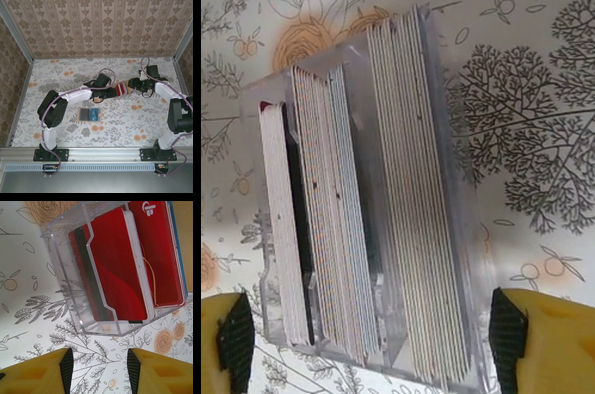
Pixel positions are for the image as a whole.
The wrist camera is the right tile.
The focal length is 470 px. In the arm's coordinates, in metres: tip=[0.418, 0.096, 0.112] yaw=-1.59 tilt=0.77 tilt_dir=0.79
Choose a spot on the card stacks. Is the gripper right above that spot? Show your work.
Card stacks: at (340, 206)
Going straight down, the gripper lands at: (519, 241)
Offset right in the image ≈ -0.031 m
Offset up in the image ≈ 0.017 m
Image right, in the arm's axes = (cos(yaw), sin(yaw)) = (cos(-1.59), sin(-1.59)) = (-0.019, -1.000)
Image up, in the arm's axes = (-sin(yaw), cos(yaw)) = (1.000, -0.019)
Move = offset right × image right + offset up × image up = -0.031 × (-0.019, -1.000) + 0.017 × (1.000, -0.019) = (0.018, 0.031) m
Target = tip + move = (0.418, 0.096) + (0.018, 0.031) = (0.436, 0.127) m
Length of the move = √(0.018² + 0.031²) = 0.036 m
Lined up (within 0.02 m)? 0.036 ≥ 0.02, so no
